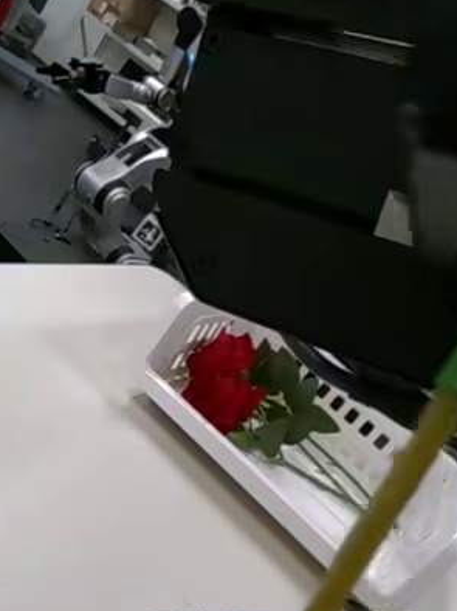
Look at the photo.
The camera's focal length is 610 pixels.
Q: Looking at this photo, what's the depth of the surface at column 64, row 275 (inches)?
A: roughly 32 inches
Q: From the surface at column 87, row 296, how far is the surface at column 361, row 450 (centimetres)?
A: roughly 41 centimetres
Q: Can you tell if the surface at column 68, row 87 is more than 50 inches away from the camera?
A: yep
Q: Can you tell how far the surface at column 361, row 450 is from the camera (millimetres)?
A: roughly 795 millimetres
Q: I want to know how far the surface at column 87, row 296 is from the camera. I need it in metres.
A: roughly 0.79 metres
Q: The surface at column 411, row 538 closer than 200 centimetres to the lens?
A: yep
